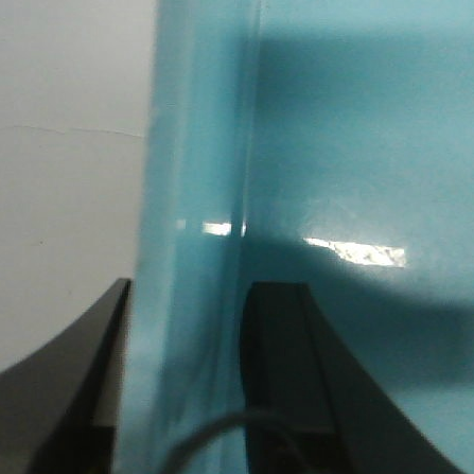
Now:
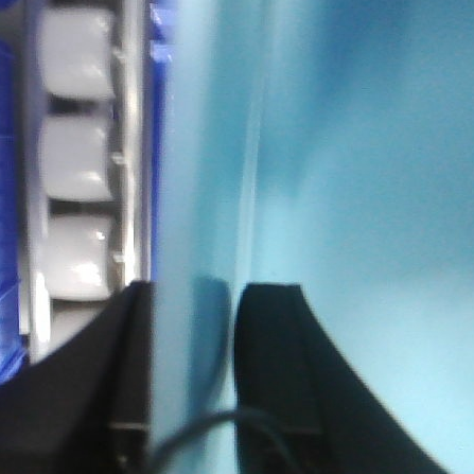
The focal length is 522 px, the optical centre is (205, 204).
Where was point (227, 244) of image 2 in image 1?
[135, 260]
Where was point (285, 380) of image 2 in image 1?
on the gripper
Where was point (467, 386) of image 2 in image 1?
hidden
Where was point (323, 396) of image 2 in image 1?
on the gripper
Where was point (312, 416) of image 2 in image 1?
on the gripper
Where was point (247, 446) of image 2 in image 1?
on the gripper
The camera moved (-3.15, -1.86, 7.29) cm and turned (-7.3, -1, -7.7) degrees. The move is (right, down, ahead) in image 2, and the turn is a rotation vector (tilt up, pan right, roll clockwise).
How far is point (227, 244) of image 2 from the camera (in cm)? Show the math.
In image 1: (135, 260)
Lens distortion: small
With the camera's turn undone = (135, 260) rotated by (7.3, 1, 7.7) degrees = (142, 184)
Disparity in x = 142 - 227 = -85 px
Pixels from centre = 142 - 205 = -63 px
Depth = (focal length * move right - pixels from centre * move ahead) / disparity = (522 * (-3.15) - (-63) * 7.29) / (-85) = (-1644.3 - (-459.27)) / (-85) = -1185.03 / (-85) = 13.9 cm
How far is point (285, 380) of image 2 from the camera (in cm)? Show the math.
In image 1: it moves with the camera, so can't triangulate
Depth: about 8.0 cm
